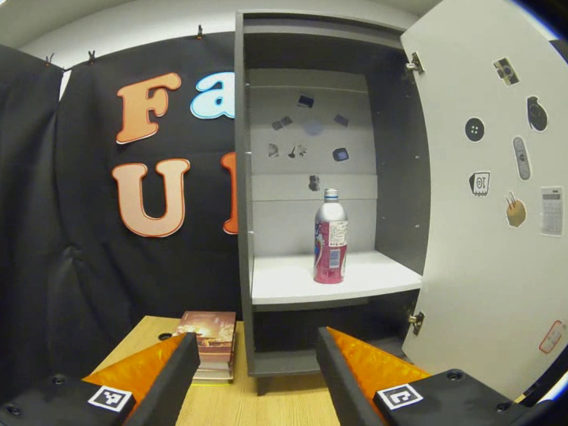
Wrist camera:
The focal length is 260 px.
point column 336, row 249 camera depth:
470 mm.
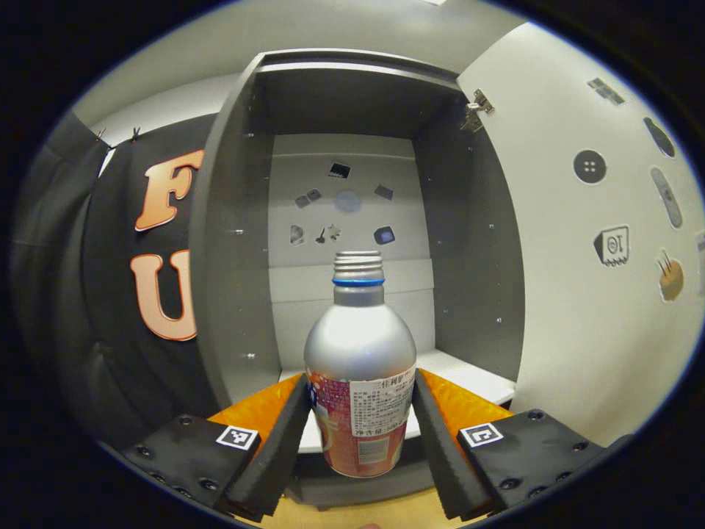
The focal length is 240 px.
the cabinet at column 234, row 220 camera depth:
252 mm.
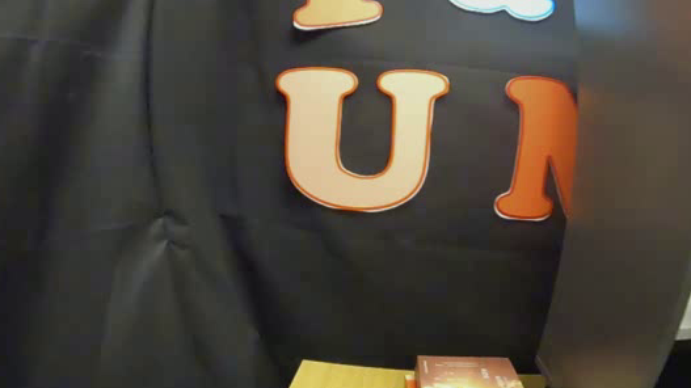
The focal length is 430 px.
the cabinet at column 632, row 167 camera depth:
431 mm.
